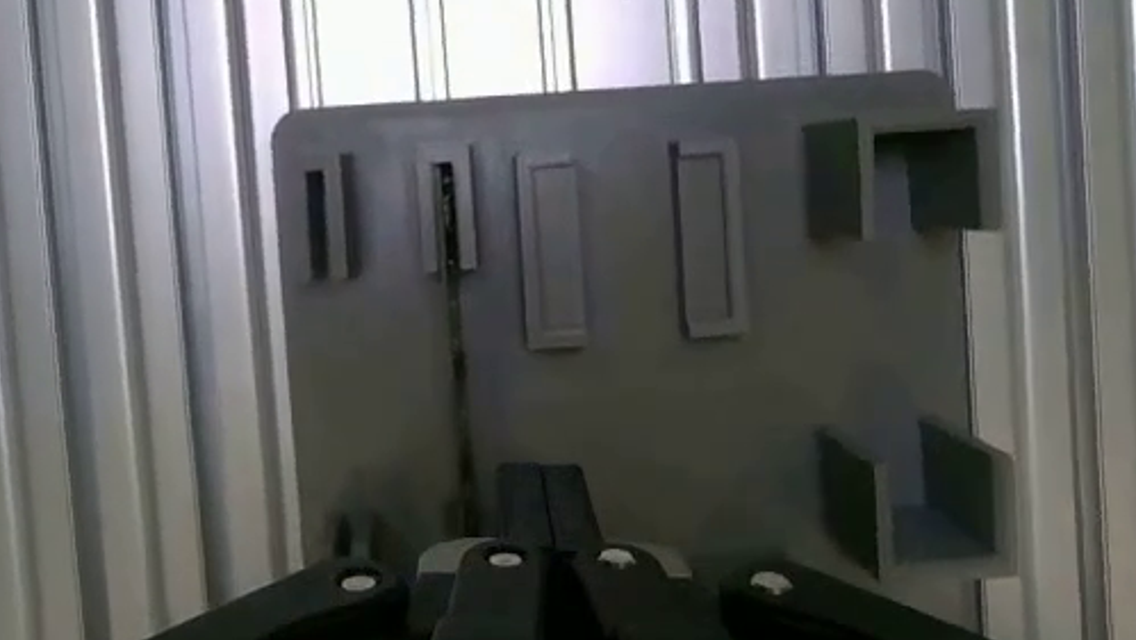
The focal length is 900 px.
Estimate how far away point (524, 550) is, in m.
0.112
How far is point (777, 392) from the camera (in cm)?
27.3
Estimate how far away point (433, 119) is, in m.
0.271
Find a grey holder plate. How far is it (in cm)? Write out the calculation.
Position in the image: (713, 317)
Endpoints: (290, 380), (965, 345)
Size in the image = sqrt((965 - 290)**2 + (380 - 345)**2) = 676 px
Actual size ~ 20.8 cm
Depth = focal length * actual size / size in the image = 900 * 20.8 / 676 = 27.7 cm
